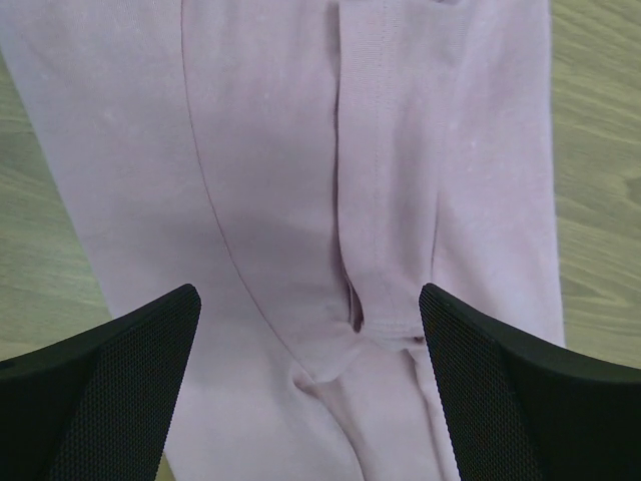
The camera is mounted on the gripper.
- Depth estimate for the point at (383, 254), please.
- 20.6 cm
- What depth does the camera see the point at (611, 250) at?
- 24.0 cm
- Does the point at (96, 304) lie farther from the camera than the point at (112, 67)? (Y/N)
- Y
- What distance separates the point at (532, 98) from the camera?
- 20.7 cm
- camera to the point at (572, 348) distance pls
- 25.5 cm
